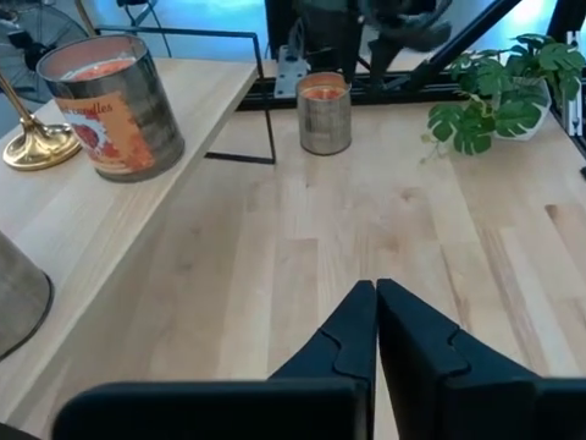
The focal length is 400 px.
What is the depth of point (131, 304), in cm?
42.1
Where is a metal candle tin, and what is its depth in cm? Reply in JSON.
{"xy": [112, 102], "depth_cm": 27.7}
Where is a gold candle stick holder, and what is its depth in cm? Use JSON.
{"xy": [44, 146], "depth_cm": 34.5}
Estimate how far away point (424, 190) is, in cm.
52.3
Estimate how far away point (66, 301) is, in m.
0.251
